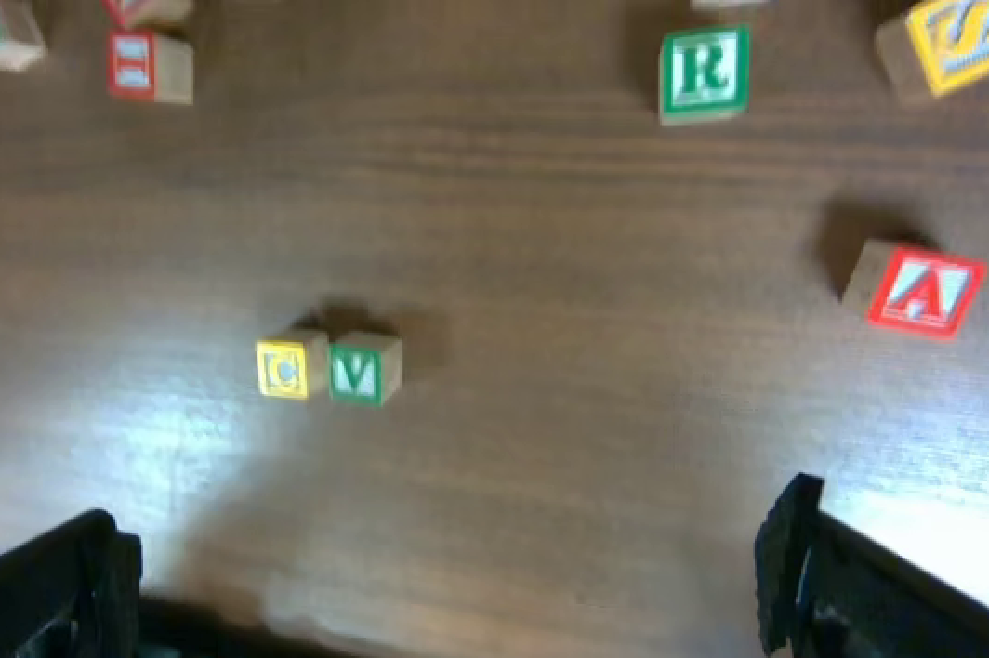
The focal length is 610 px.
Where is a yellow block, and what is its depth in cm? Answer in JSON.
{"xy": [952, 52], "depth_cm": 20.8}
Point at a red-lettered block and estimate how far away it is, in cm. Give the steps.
Location: (915, 285)
Endpoints: (905, 332), (922, 250)
Size in the image = sqrt((922 - 905)^2 + (332 - 250)^2) = 84 px
True size ≈ 3.2 cm
Depth = focal length * true size / size in the image = 610 * 3.2 / 84 = 23.2 cm
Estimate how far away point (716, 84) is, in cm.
23.3
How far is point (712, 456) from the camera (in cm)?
29.9
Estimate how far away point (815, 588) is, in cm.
8.0
